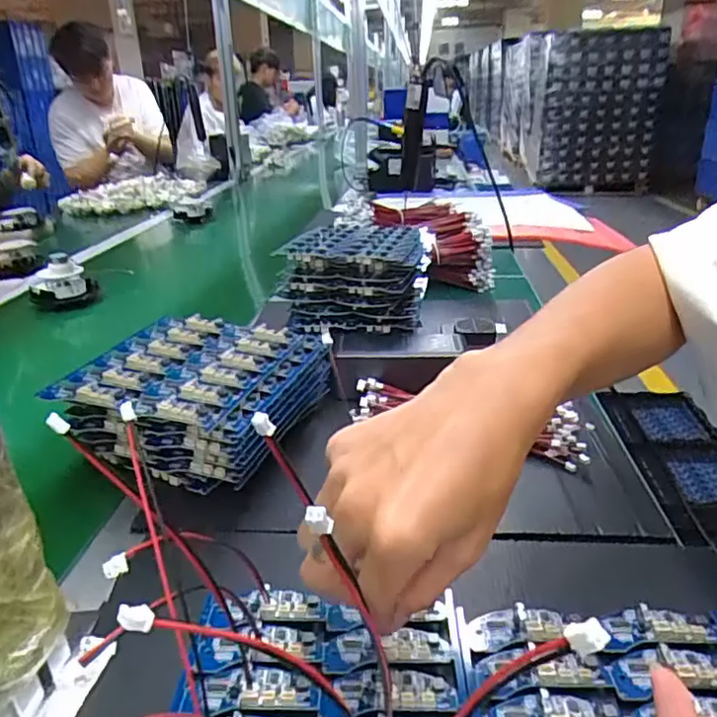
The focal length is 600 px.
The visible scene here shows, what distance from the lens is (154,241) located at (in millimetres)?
1374

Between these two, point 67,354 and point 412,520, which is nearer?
point 412,520

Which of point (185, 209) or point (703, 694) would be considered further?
point (185, 209)

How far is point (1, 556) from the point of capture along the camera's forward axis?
0.844ft

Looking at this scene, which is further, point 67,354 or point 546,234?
point 546,234

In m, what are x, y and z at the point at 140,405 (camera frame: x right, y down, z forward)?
(-0.144, 0.031, 0.400)

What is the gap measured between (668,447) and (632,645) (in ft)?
4.390

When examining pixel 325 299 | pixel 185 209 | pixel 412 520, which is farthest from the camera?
pixel 185 209

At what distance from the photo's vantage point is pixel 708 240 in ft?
1.123

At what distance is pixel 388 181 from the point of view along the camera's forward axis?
1.694m

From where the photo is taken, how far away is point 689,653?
302 mm

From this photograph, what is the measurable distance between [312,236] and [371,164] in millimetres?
1262

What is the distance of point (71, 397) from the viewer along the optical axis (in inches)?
16.15

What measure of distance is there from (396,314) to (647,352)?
305 millimetres

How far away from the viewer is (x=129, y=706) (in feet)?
1.000

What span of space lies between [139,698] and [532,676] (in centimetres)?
19.8

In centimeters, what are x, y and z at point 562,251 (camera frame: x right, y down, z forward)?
(39.0, -20.5, 115.4)

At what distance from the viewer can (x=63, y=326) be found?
89.1 centimetres

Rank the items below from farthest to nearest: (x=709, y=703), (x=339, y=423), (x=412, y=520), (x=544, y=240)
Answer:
(x=544, y=240), (x=339, y=423), (x=709, y=703), (x=412, y=520)

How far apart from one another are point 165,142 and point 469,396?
7.713 ft

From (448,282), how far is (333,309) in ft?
1.014

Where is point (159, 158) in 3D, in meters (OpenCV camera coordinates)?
(-0.785, -0.789, 2.382)

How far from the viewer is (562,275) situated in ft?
3.796
